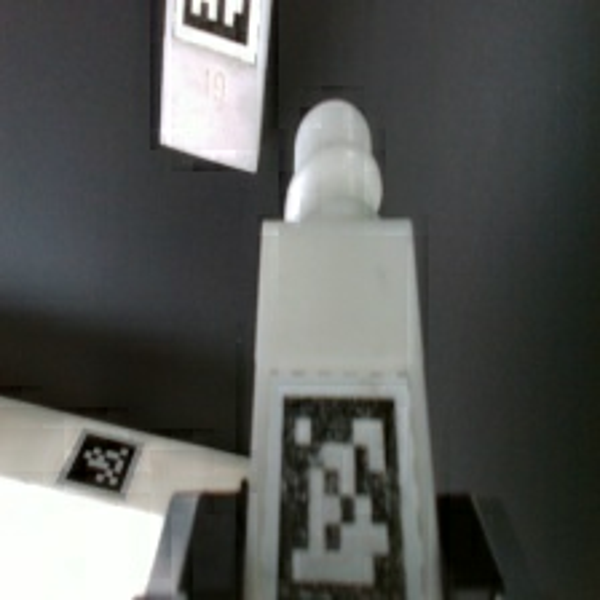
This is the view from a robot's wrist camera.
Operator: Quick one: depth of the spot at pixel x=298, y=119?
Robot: 0.165 meters
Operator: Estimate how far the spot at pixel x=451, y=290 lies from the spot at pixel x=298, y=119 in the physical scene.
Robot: 0.076 meters
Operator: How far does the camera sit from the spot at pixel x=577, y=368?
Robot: 0.190 meters
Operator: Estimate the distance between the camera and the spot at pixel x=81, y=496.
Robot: 0.153 meters
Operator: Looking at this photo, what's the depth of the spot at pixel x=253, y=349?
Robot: 0.179 meters
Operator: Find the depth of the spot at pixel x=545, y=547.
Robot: 0.206 meters
